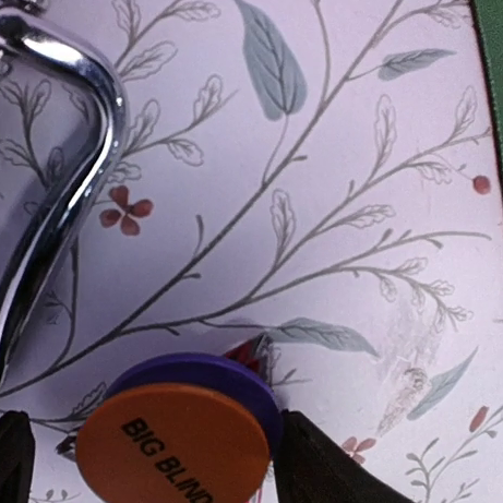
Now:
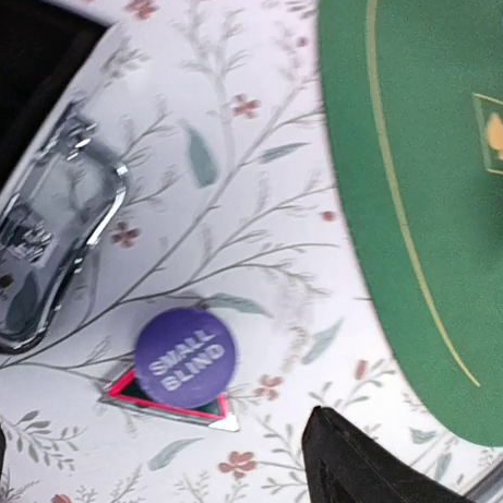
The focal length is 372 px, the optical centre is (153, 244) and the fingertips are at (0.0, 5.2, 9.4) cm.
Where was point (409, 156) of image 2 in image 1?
out of view
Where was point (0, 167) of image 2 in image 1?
out of view
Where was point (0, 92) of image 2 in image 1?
out of view
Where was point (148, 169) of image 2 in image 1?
[167, 85]
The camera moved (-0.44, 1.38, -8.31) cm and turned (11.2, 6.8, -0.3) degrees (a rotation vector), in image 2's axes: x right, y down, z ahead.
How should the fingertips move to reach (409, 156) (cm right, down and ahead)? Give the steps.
Match in image 1: out of view, so can't triangulate
Depth ≈ 17.1 cm
Right of the camera ≈ 14.4 cm
Down from the camera ≈ -4.9 cm
From the fingertips = (right, down, depth) - fingertips = (14.4, -4.9, 17.1) - (0.0, 5.2, 9.4) = (14.4, -10.1, 7.7) cm
Would closing now pinch that exact spot? no
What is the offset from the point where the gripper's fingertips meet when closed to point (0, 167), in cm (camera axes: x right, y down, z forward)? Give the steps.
Match in image 1: out of view, so can't triangulate
Depth ≈ 13.6 cm
Right of the camera ≈ -6.0 cm
Down from the camera ≈ -3.0 cm
From the fingertips = (right, down, depth) - fingertips = (-6.0, -3.0, 13.6) - (0.0, 5.2, 9.4) = (-6.0, -8.2, 4.2) cm
Would closing now pinch that exact spot? no
